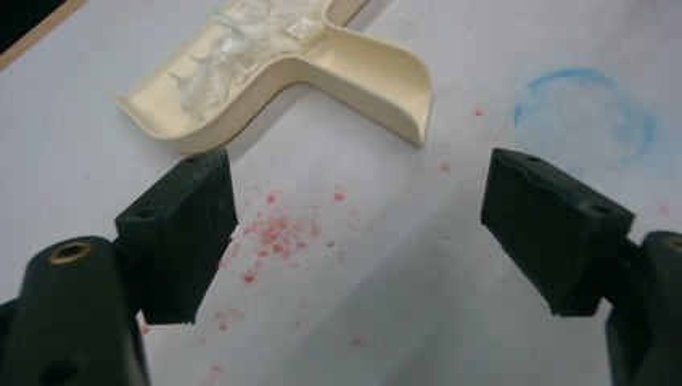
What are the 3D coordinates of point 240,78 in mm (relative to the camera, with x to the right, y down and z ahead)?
(-52, -60, 183)

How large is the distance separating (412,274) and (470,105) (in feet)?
0.253

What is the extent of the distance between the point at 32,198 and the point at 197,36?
0.479 ft

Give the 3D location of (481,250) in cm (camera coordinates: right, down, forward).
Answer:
(5.1, 2.1, 12.4)

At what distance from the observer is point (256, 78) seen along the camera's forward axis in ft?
0.560

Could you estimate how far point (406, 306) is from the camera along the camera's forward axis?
123 mm

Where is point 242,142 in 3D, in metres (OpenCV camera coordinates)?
(-0.050, -0.026, 0.181)

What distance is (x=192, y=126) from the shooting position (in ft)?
0.646

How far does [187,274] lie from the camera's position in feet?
0.254

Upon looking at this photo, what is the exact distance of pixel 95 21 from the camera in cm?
29.4

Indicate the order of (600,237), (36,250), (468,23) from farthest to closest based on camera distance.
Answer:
(36,250) → (468,23) → (600,237)

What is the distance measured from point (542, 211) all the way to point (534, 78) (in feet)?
0.299

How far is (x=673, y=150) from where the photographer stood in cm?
11.9

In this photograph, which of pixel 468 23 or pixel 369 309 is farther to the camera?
pixel 468 23

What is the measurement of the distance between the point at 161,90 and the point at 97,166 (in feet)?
0.197

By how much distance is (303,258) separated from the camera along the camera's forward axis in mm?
143

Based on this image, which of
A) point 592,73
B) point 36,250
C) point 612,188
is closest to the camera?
point 612,188

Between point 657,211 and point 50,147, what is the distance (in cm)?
32.4

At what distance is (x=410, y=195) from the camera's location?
0.140 meters

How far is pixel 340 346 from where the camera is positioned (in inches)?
4.88

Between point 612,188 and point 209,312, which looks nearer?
point 612,188

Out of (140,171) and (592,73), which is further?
(140,171)

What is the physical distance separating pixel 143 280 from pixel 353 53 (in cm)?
14.5
